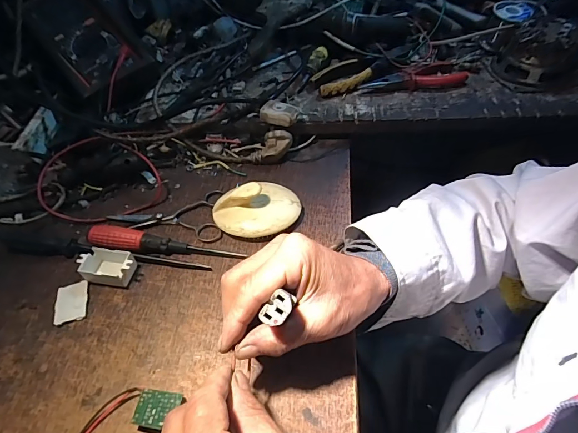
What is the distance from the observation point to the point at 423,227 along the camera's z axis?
1.052ft

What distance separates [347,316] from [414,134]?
30.3 centimetres

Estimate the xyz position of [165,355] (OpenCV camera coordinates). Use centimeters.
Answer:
(-10.3, 11.6, 29.9)

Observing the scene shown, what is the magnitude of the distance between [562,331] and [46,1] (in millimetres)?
724

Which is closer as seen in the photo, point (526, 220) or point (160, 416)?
point (160, 416)

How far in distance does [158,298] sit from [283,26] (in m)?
0.454

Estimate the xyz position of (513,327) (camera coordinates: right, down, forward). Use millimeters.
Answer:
(540, 266, 856)

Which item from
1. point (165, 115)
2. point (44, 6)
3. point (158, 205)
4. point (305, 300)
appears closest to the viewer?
point (305, 300)

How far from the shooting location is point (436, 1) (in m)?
0.569

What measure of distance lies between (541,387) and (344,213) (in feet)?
0.742

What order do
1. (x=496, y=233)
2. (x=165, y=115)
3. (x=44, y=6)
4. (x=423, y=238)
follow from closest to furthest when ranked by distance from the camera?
(x=423, y=238) < (x=496, y=233) < (x=165, y=115) < (x=44, y=6)

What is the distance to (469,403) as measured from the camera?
1.426 feet

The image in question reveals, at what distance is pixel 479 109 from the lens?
448 millimetres

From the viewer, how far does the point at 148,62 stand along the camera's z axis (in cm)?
49.8

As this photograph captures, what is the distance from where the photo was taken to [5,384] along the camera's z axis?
28.7 cm

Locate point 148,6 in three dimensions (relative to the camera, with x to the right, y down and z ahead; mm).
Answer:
(-244, -363, 620)

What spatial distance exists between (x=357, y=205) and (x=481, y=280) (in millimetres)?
261

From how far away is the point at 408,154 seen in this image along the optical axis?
501mm

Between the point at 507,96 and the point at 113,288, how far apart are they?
515 millimetres

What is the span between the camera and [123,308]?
328mm

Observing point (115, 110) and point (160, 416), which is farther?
point (115, 110)

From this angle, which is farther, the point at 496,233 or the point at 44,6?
the point at 44,6

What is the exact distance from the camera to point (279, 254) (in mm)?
249
